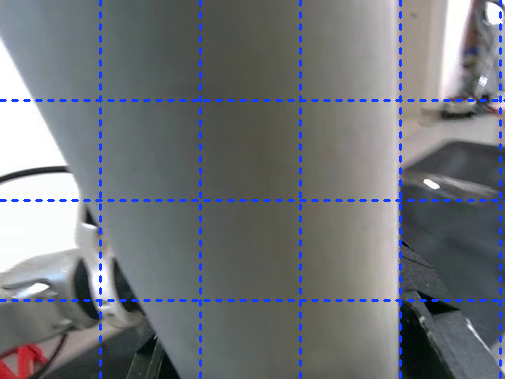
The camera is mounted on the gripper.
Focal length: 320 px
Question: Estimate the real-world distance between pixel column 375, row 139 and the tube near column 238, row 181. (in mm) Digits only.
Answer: 23

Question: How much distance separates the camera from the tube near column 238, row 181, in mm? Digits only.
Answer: 46

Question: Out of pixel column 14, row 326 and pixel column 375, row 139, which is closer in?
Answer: pixel column 375, row 139

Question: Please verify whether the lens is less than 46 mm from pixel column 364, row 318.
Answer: no

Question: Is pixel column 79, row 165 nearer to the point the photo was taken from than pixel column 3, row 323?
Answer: yes

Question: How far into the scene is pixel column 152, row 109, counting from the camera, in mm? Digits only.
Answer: 42

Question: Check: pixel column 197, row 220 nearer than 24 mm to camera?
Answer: no

